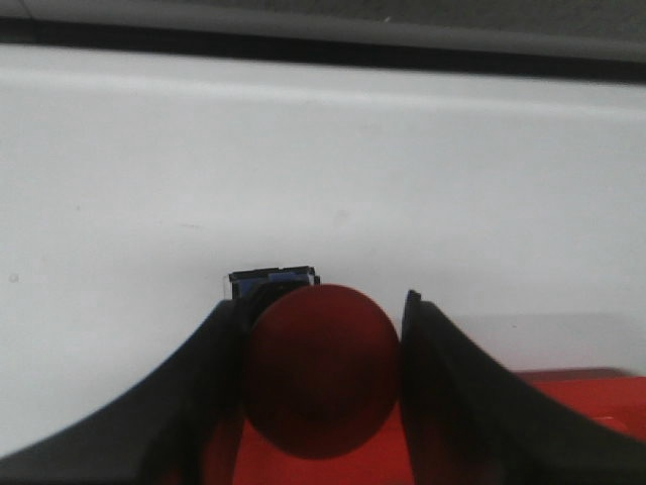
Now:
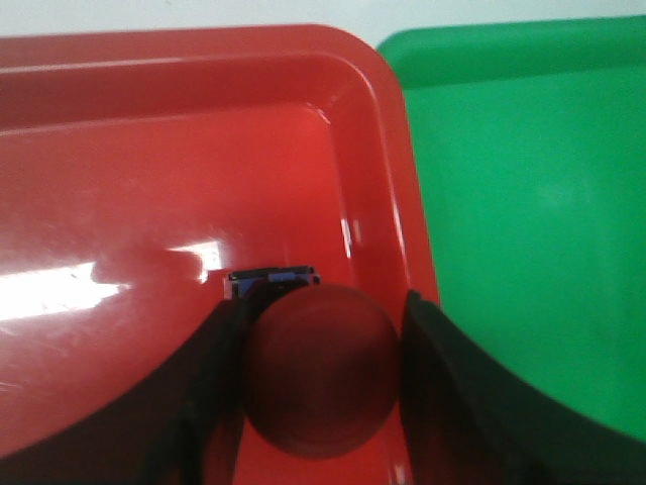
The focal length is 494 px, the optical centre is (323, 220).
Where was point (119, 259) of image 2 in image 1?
out of view
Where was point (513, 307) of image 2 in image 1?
out of view
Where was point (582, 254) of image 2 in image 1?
out of view
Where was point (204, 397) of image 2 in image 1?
on the gripper
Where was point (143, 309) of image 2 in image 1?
out of view
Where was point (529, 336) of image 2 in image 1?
out of view
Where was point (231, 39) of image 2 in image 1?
[579, 395]
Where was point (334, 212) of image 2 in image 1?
out of view
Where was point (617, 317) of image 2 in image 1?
out of view
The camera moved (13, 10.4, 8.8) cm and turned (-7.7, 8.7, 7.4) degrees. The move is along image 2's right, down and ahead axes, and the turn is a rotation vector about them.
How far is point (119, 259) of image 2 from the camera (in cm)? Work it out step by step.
Same point in image 1: out of view, so can't triangulate
Depth ≈ 19.5 cm
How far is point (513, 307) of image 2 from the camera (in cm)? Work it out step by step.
Same point in image 1: out of view, so can't triangulate
Depth ≈ 24.6 cm
